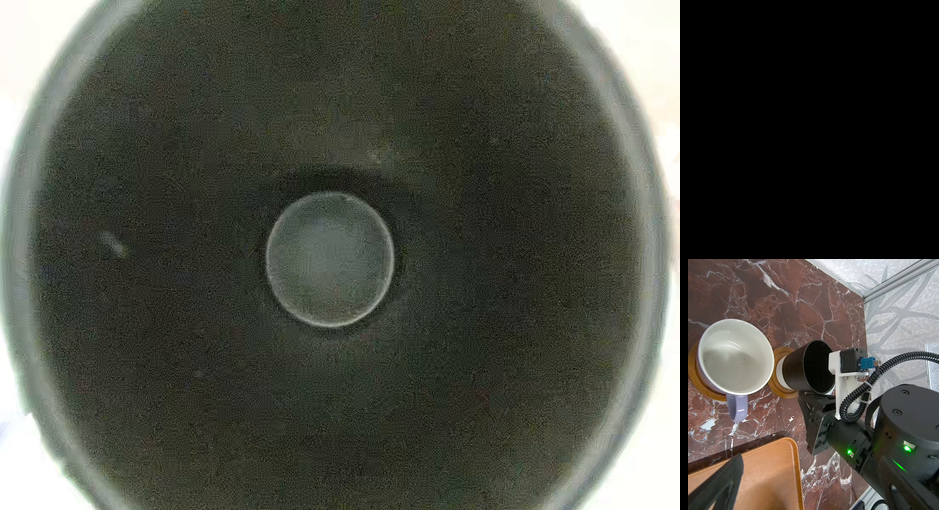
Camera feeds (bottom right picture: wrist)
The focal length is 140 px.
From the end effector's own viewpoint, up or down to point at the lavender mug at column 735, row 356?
up
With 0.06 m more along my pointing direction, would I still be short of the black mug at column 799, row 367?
yep
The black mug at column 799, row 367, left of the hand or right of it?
left
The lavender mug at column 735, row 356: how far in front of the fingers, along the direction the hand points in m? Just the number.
0.18
